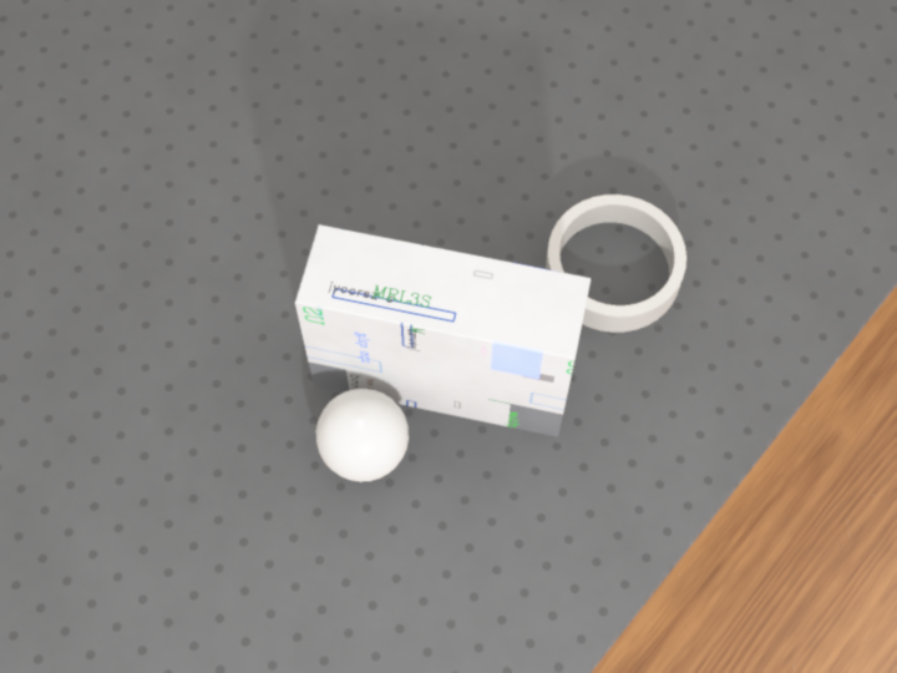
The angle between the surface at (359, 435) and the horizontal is 22°.
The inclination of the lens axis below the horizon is 65°.
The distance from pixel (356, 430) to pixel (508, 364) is 101 mm.
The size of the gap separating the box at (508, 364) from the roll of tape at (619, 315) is 30 mm.
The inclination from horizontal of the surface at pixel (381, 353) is 90°.
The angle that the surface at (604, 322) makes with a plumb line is 0°.
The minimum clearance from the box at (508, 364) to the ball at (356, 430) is 7 mm.
